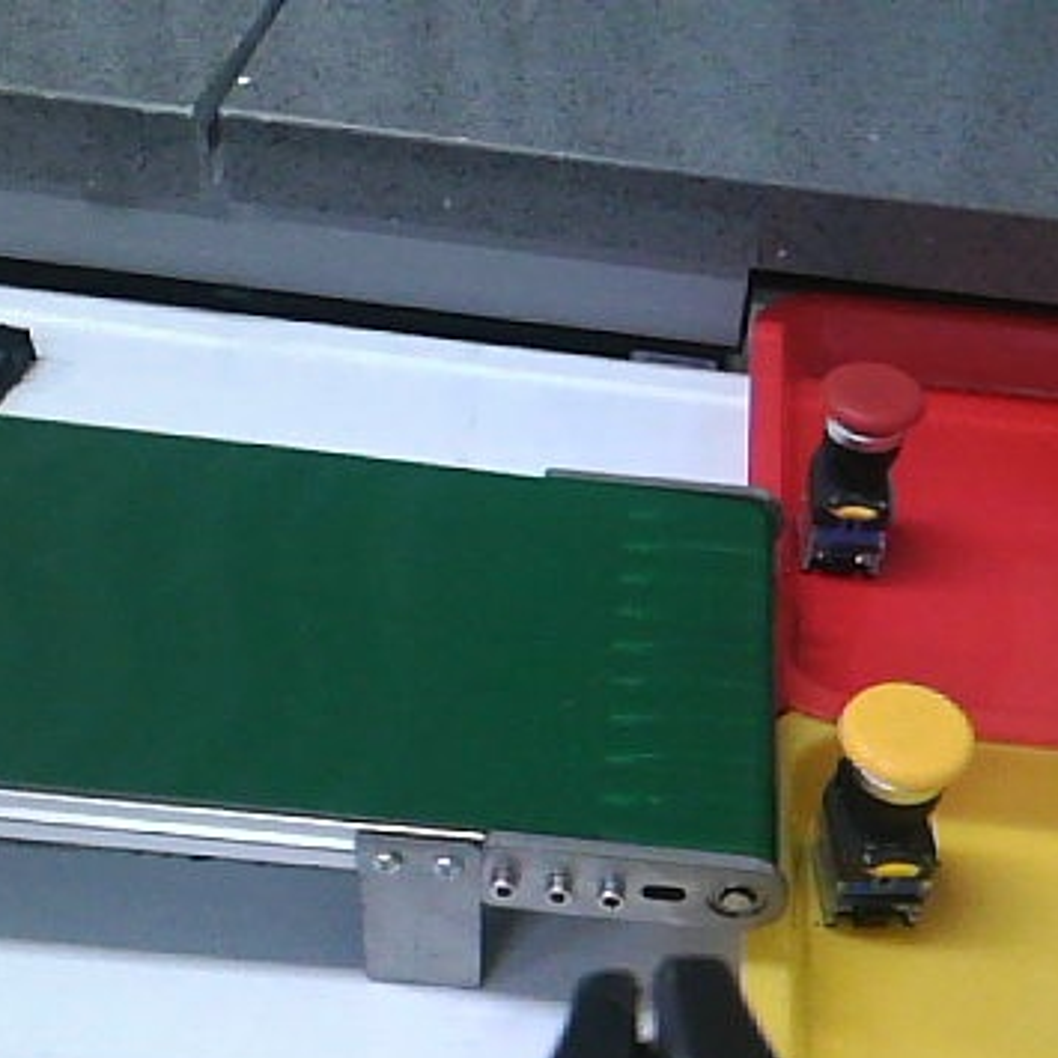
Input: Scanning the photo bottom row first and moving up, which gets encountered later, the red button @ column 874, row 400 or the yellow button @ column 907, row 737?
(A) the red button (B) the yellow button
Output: (A)
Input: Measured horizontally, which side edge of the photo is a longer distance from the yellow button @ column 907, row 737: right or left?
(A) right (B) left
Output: (B)
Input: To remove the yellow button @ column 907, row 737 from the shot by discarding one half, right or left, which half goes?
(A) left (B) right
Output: (B)
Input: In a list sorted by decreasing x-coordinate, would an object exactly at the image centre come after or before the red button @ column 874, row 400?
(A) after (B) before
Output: (A)
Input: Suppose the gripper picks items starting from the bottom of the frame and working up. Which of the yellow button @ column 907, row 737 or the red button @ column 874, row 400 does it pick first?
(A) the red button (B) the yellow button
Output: (B)
